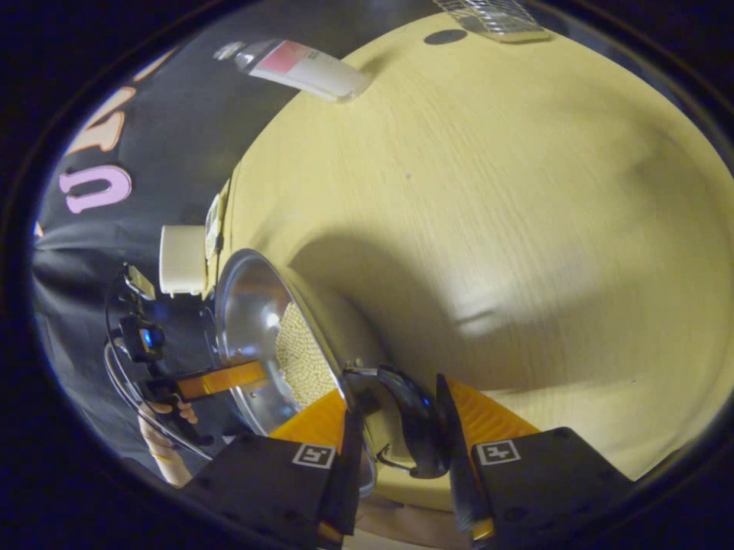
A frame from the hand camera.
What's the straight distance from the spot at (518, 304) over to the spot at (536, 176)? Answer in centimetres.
The distance is about 9.2 centimetres.
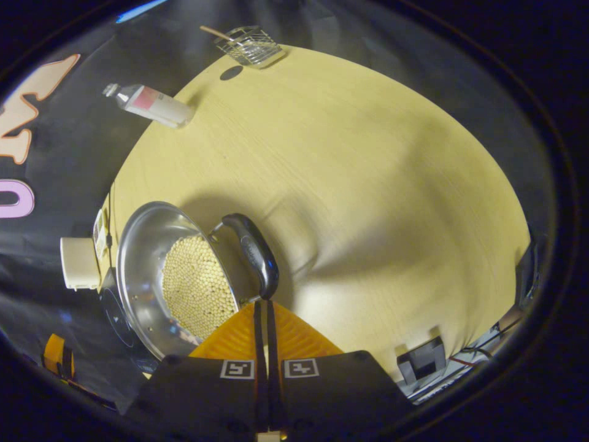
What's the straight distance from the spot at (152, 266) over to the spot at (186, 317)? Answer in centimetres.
The distance is about 11.1 centimetres.
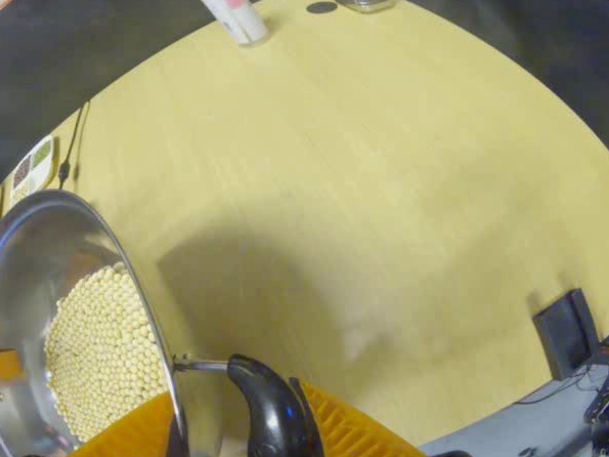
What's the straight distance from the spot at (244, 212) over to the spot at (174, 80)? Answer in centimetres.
The distance is about 33.5 centimetres.
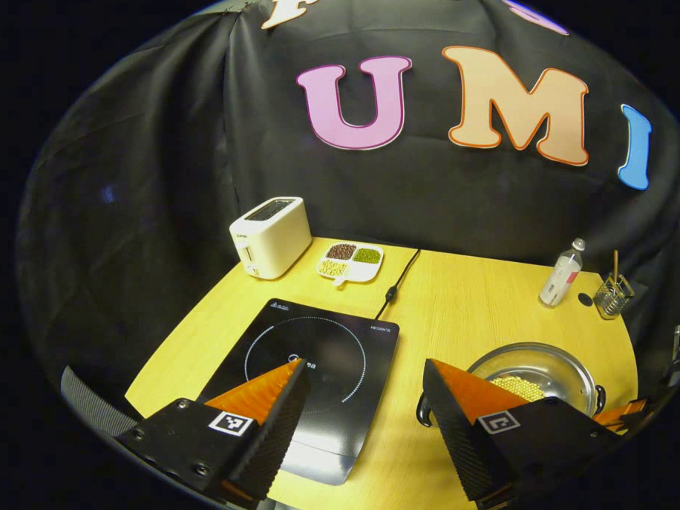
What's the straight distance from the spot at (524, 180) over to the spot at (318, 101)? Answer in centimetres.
The distance is about 53.1 centimetres.
